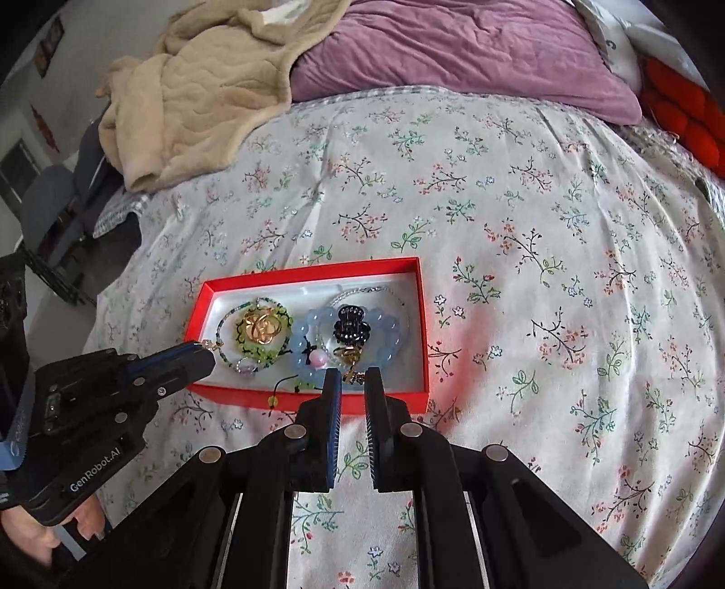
The black hair clip at pixel 350,327 has a depth from the camera of 18 centimeters.
Seen from the camera, of the point at 335,165 and the bedspread at pixel 544,272 the further one is the point at 335,165.
Between the red box at pixel 422,317 and the beige blanket at pixel 204,91, the distance is 77 centimeters.
By my estimate, the point at 419,466 is 7 centimeters from the camera.
The distance of the point at 338,80 from the point at 408,210 is about 44 centimeters.
